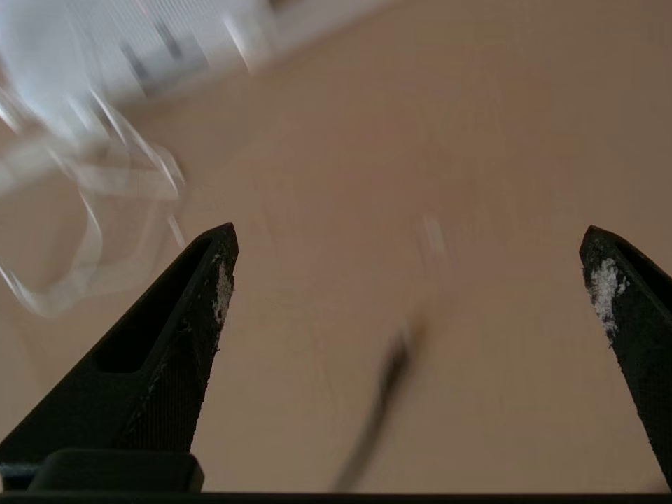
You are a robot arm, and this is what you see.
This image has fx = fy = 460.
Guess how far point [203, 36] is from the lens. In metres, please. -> 0.388 metres
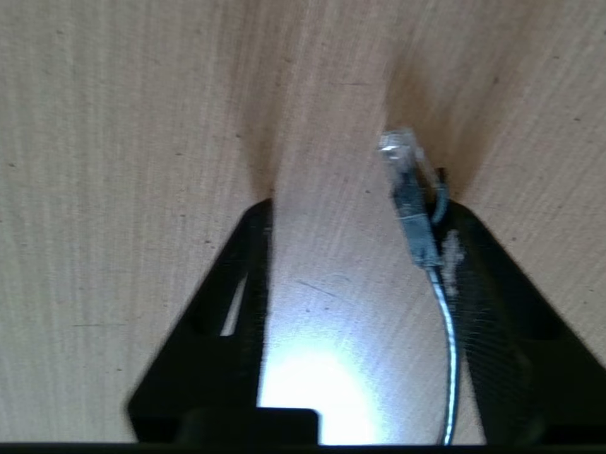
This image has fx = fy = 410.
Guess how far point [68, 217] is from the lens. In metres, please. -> 0.147 metres
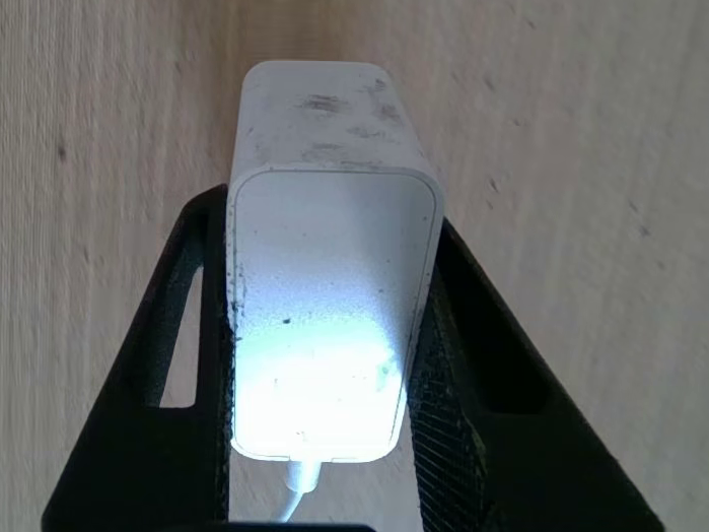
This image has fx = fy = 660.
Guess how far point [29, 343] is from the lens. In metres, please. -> 0.178 metres
